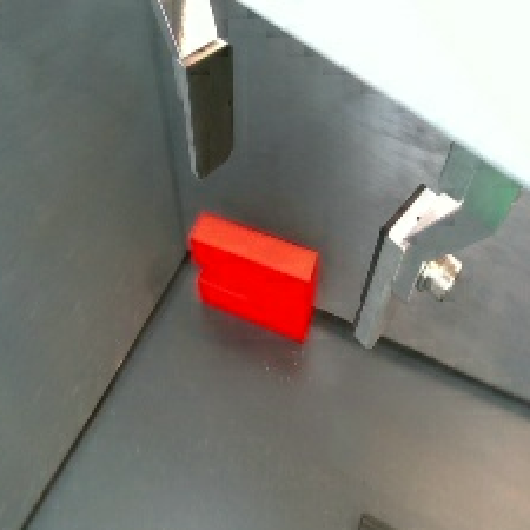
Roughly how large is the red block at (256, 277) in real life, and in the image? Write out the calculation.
Physical span: about 10.4 cm
Edges: (191, 254), (313, 298)
Span in the image = sqrt((313 - 191)^2 + (298 - 254)^2) = 130 px
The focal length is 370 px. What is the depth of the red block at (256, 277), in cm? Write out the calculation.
Distance from the camera = focal length * physical span / span in the image = 370 * 10.4 / 130 = 29.6 cm
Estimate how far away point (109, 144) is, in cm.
31.7
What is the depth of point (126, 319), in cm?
31.2
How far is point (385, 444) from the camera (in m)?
0.276
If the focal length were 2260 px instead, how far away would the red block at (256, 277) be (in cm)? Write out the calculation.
Distance from the camera = focal length * physical span / span in the image = 2260 * 10.4 / 130 = 180.8 cm
